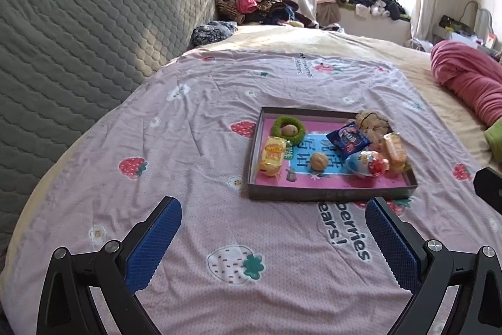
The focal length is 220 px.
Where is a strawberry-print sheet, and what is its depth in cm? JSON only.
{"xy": [257, 277], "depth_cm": 23.7}
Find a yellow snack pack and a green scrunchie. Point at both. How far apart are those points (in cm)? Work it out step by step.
Yellow snack pack: at (274, 149), depth ≈ 40.1 cm
Green scrunchie: at (281, 121), depth ≈ 48.6 cm
Offset in the image plane ≈ 6.0 cm
Depth offset = 48.6 − 40.1 = 8.5 cm
Total distance = √(offset in the image plane² + depth offset²) = √(6.0² + 8.5²) = 10.4 cm
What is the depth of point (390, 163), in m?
0.381
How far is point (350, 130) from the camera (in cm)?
43.7
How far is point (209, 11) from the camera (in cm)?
136.6
